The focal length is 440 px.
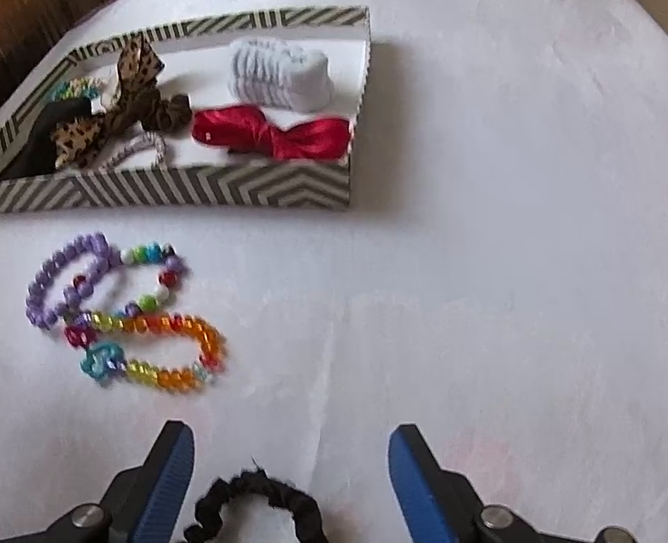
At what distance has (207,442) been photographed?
179 mm

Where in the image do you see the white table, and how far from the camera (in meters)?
(519, 262), 0.224 meters

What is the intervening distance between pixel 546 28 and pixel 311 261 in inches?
14.44

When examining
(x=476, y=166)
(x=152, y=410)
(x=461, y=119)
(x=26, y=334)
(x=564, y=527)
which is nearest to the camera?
(x=564, y=527)

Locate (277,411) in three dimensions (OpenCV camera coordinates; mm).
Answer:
(-25, 63, 187)

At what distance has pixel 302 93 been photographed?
0.285 meters

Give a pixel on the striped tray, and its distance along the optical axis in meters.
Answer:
(166, 191), 0.248 meters

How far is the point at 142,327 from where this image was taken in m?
0.204

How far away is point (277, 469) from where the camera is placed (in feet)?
0.564

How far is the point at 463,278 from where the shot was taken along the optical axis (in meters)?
0.220

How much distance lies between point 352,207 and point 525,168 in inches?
4.86

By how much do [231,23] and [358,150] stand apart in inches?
8.41

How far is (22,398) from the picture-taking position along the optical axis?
0.631 ft

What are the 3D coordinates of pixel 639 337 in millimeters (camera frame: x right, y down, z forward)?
(172, 30, 196)

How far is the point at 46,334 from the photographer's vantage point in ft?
0.703

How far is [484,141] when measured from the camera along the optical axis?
0.279 m

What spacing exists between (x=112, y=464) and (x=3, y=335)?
12.7 centimetres

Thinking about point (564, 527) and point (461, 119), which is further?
point (461, 119)

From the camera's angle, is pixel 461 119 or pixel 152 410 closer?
pixel 152 410
